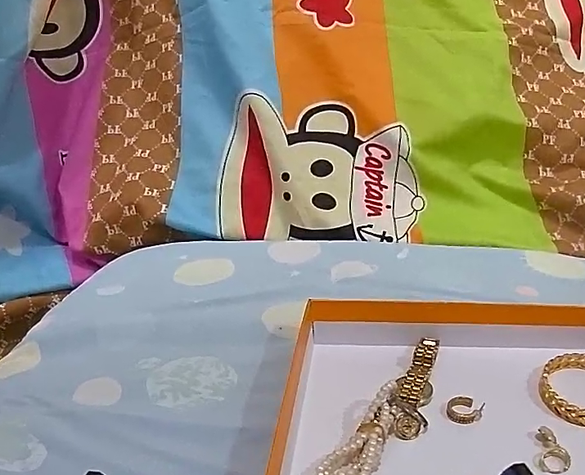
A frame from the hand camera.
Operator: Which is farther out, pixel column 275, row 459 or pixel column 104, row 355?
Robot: When pixel column 275, row 459 and pixel column 104, row 355 are compared by camera distance, the farther is pixel column 104, row 355.
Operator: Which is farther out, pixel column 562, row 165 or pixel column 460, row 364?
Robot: When pixel column 562, row 165 and pixel column 460, row 364 are compared by camera distance, the farther is pixel column 562, row 165.
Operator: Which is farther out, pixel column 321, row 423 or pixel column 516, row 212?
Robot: When pixel column 321, row 423 and pixel column 516, row 212 are compared by camera distance, the farther is pixel column 516, row 212.
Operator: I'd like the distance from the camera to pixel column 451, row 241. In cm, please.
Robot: From the lens, pixel column 451, row 241 is about 49.9 cm away.
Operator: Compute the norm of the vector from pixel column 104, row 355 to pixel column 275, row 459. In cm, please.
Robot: Measured in 3D, the distance from pixel column 104, row 355 to pixel column 275, row 459 is 16.3 cm.
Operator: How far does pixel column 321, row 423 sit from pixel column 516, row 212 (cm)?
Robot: The distance separating pixel column 516, row 212 and pixel column 321, row 423 is roughly 38.9 cm.
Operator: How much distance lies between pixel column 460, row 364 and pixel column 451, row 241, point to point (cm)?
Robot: As the crow flies, pixel column 460, row 364 to pixel column 451, row 241 is 23.6 cm.
